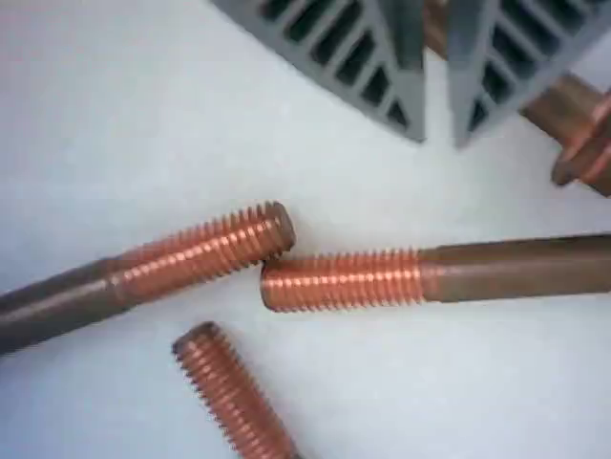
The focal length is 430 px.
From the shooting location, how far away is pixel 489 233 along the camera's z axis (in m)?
0.153

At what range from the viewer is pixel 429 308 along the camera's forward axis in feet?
0.483

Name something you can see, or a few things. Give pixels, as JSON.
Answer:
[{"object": "copper-coloured metal bolts", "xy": [343, 280]}]

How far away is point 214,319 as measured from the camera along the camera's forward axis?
0.152m

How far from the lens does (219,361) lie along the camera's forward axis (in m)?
0.138

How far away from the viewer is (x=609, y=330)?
14.1 cm
